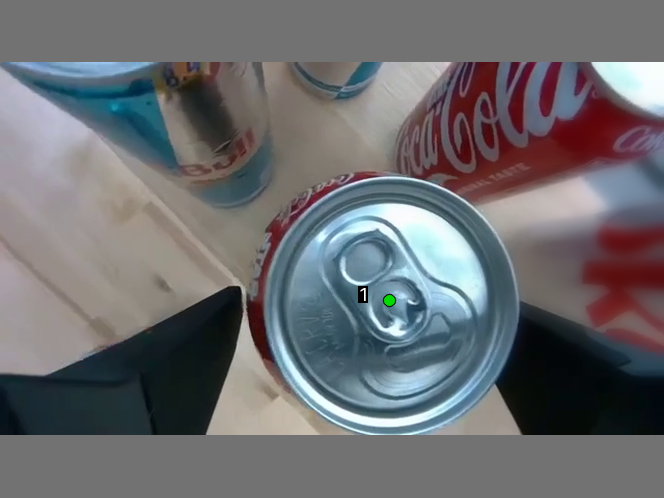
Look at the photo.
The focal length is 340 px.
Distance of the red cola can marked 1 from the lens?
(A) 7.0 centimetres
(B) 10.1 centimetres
A
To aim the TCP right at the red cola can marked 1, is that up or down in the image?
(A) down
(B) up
B
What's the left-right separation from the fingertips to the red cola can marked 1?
0.2 centimetres right.
